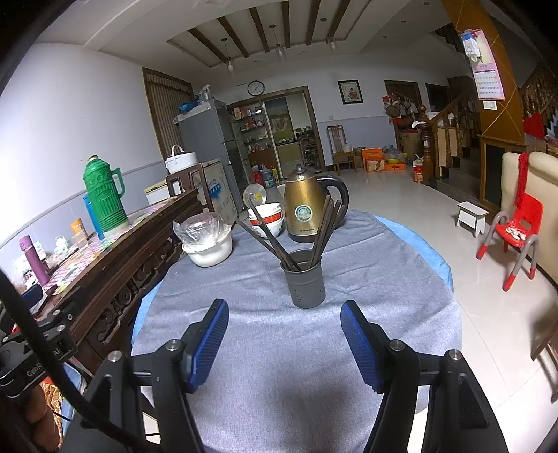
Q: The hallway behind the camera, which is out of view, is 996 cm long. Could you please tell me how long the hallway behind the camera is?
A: 996 cm
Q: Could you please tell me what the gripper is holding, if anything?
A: Nothing; its jaws are open
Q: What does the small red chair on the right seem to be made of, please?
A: Plastic seat, with metal-looking legs
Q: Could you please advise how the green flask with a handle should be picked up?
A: By its handle, keeping it upright
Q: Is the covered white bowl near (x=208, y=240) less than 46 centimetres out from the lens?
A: no
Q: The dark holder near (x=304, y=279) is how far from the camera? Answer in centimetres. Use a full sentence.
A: The dark holder near (x=304, y=279) has a depth from the camera of 39 centimetres.
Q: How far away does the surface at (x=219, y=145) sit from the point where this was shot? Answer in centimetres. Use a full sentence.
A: From where the picture was taken, the surface at (x=219, y=145) is about 269 centimetres away.
